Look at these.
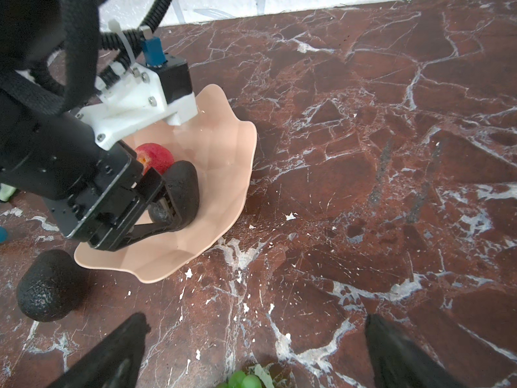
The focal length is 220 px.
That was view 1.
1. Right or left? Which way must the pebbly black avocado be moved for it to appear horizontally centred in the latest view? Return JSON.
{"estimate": "right"}
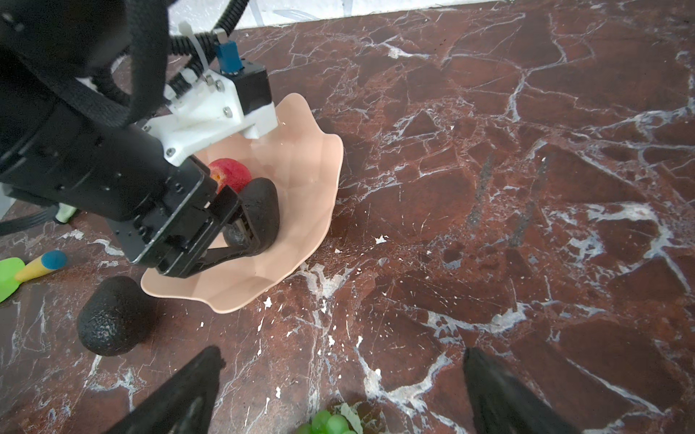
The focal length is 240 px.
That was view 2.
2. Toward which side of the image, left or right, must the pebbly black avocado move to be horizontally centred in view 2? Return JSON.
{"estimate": "right"}
